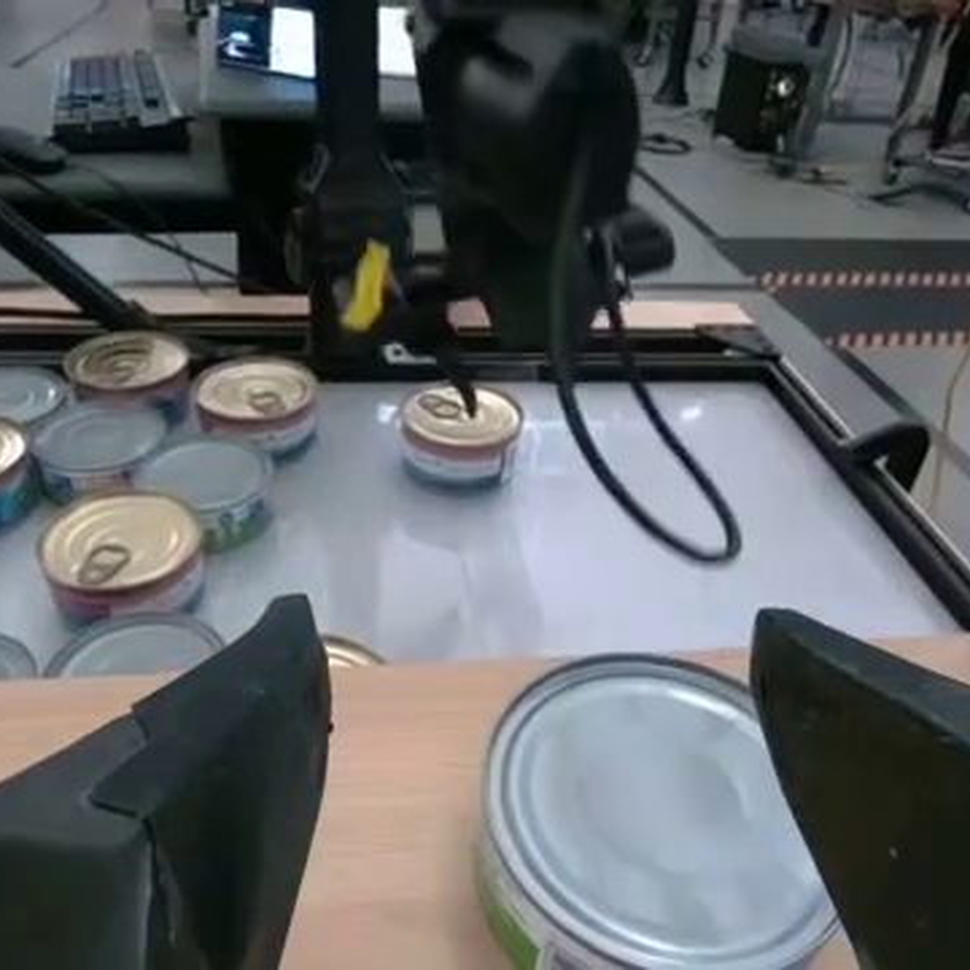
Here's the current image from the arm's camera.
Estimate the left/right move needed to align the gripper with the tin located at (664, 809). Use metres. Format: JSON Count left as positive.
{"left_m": -0.032}
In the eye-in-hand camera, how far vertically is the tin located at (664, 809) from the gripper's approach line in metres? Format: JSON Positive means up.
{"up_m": -0.075}
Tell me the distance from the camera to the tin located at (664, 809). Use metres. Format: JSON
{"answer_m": 0.189}
